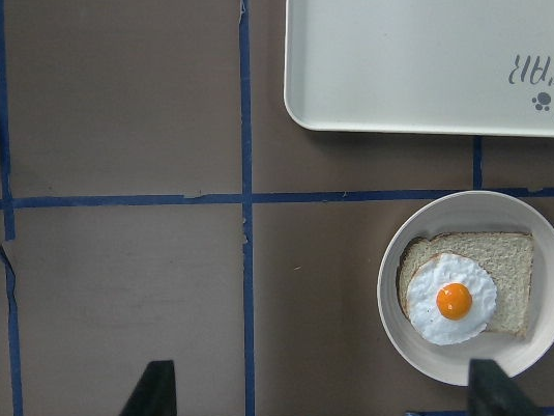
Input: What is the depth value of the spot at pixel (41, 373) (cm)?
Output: roughly 50.4 cm
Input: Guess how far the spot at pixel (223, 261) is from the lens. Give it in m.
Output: roughly 0.502 m
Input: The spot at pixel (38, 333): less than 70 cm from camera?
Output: yes
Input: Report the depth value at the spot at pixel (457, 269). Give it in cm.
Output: roughly 48.3 cm
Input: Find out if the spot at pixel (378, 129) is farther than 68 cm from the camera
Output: no
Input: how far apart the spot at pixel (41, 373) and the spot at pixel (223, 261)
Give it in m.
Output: roughly 0.222 m
